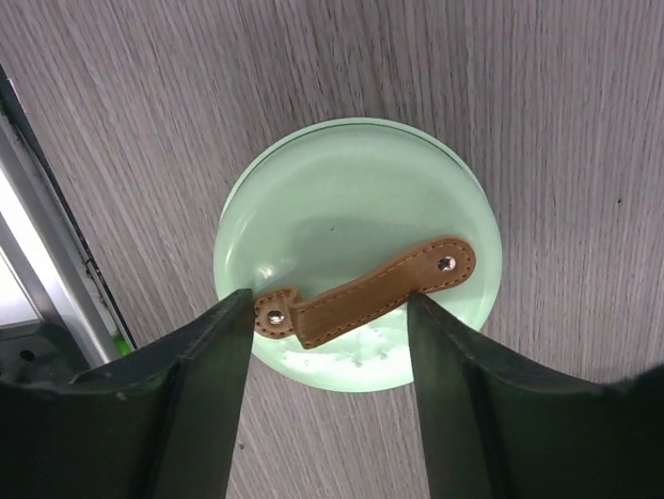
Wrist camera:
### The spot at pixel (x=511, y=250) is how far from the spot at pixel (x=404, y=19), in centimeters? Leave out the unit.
9.6

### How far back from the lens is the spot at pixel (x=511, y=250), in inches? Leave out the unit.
6.6

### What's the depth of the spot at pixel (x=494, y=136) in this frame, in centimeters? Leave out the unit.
14.9

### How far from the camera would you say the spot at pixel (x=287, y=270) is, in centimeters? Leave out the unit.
13.8

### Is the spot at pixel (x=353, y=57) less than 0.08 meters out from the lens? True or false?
False

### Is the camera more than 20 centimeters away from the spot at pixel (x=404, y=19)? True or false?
False

